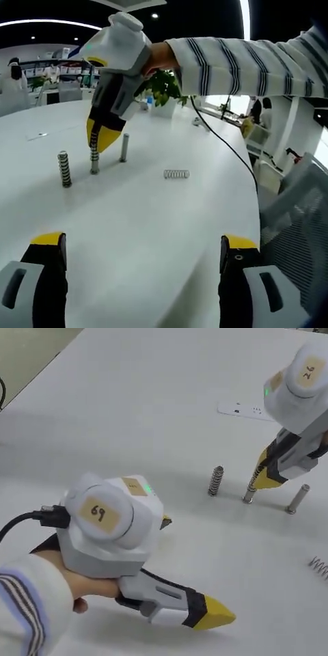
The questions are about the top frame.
**How much distance separates the camera from the loose spring seen at (176, 174)?**
290 mm

**Could you estimate how far the spot at (79, 188) is from the camera?**
191 mm

**What's the as-the-crow-flies distance from the loose spring seen at (176, 174) to the spot at (211, 121)?**
1069 mm

**Ranking the spot at (40, 135) and the spot at (172, 78) by distance from the camera, which comes out farther?**
the spot at (172, 78)

